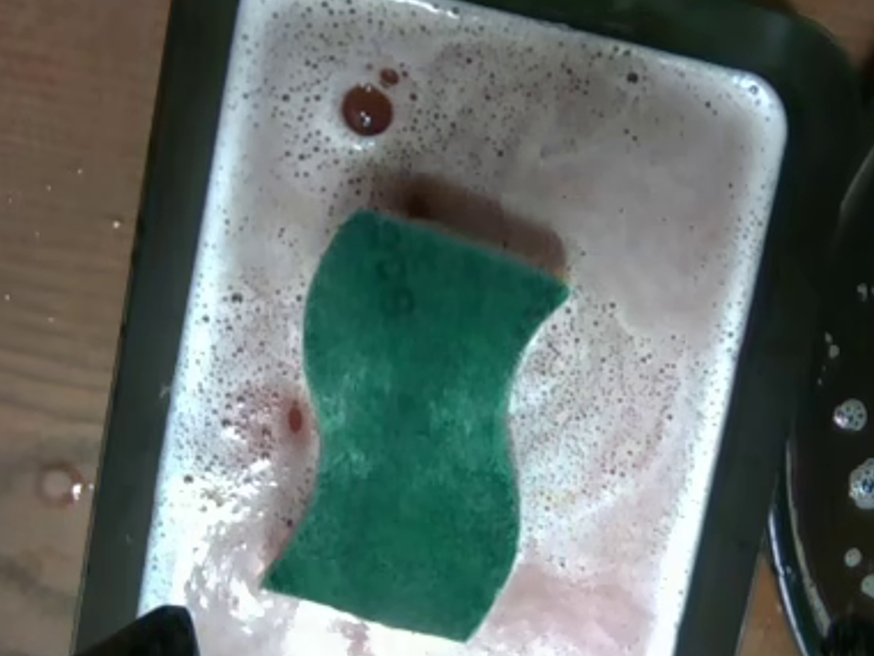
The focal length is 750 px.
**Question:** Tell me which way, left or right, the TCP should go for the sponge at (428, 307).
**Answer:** left

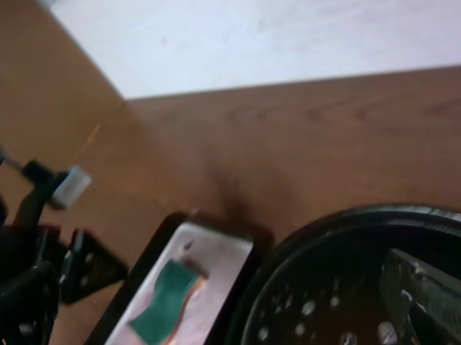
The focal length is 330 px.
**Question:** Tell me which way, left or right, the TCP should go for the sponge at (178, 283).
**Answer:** left

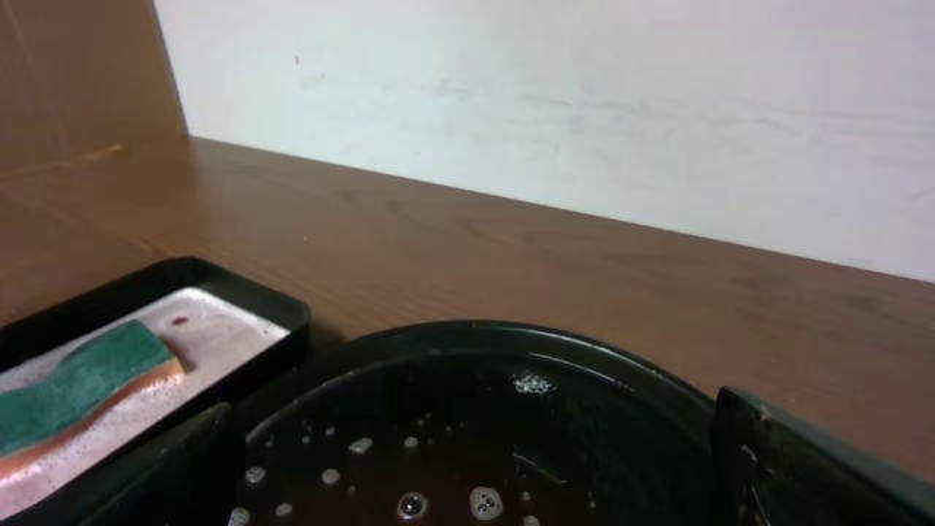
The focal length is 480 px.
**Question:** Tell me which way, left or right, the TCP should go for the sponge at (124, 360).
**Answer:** left

